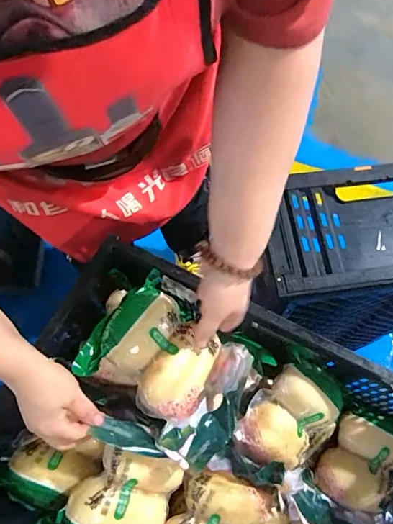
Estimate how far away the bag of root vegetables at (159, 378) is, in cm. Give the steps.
Edge pixels: (81, 344), (231, 436)
Actual span: about 23.9 cm
Span in pixels = sqrt((231 - 81)^2 + (436 - 344)^2) = 176 px
Focal length: about 410 px
Depth = focal length * actual span / span in pixels = 410 * 23.9 / 176 = 55.7 cm
